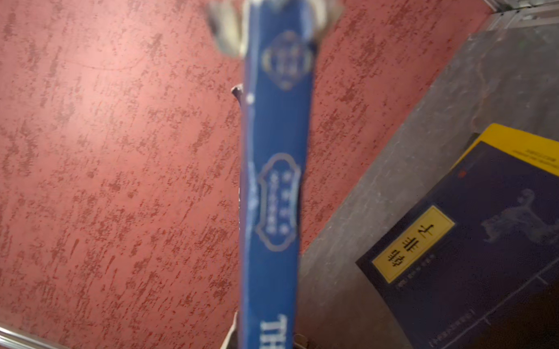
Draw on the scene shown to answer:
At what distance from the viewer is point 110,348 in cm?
72.6

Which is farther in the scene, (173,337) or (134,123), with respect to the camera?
(173,337)

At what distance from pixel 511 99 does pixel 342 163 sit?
274mm

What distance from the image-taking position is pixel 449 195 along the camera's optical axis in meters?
0.307

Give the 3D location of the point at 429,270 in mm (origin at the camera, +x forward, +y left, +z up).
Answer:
(287, -150, -91)

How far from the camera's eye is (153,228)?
598 mm

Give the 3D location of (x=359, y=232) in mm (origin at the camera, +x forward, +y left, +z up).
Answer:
(505, -142, -98)

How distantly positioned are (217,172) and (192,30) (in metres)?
0.248

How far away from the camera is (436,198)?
318 mm

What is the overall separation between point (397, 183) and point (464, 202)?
0.195 m

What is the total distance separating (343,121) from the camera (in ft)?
1.845

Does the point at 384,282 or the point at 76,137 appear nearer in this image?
the point at 384,282

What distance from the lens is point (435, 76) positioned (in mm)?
554

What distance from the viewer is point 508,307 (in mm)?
220

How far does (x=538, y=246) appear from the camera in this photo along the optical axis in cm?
22.6

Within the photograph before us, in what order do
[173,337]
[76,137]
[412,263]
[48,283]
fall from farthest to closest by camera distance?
[173,337]
[48,283]
[76,137]
[412,263]

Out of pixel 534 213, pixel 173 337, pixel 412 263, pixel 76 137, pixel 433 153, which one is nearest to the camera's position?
pixel 534 213

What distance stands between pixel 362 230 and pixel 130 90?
0.488 metres

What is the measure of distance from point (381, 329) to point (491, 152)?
234mm

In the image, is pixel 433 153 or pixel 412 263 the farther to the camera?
pixel 433 153

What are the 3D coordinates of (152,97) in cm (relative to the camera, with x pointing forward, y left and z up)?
(50.4, 24.1, 13.4)

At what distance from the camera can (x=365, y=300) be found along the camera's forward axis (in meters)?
0.411
